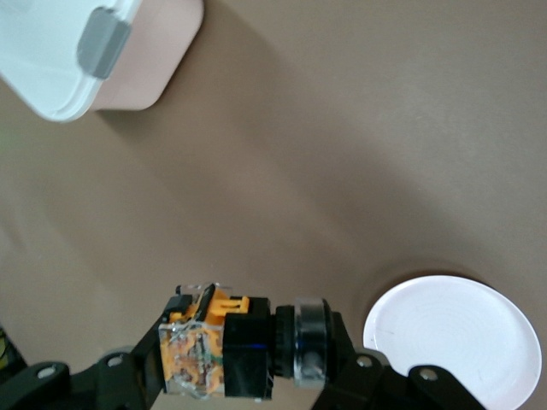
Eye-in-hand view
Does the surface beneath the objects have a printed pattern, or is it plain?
It is plain, with only soft shadows across it.
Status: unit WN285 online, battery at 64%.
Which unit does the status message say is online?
The unit online is WN285.
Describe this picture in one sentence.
A black gripper is around a black and orange switch-like part with a clear housing, above a plain brownish surface with a white round object and a pale lidded container with a grey clip.
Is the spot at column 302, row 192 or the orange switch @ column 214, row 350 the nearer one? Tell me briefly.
The orange switch @ column 214, row 350, it seems.
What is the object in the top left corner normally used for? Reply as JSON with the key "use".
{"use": "storing things such as food"}
